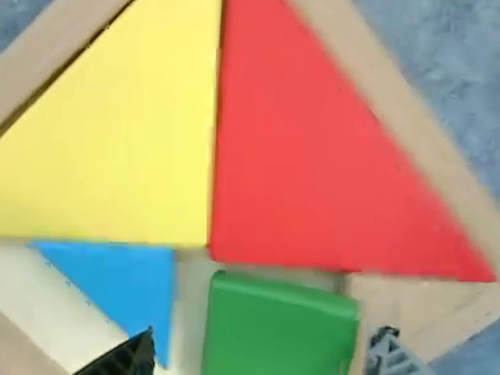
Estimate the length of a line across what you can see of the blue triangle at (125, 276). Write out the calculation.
Real span ≈ 2.0 cm
Endpoints: (98, 306), (153, 247)
Apparent span = √((153 − 98)² + (306 − 247)²) = 81 px
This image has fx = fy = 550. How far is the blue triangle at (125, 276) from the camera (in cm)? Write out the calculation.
Depth = focal length × real span / apparent span = 550 × 2.0 / 81 = 13.6 cm
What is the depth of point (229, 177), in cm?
12.2
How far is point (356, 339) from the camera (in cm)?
12.7
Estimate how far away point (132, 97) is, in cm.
11.7
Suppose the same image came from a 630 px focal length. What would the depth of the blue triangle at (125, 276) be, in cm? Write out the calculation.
Depth = focal length × real span / apparent span = 630 × 2.0 / 81 = 15.6 cm
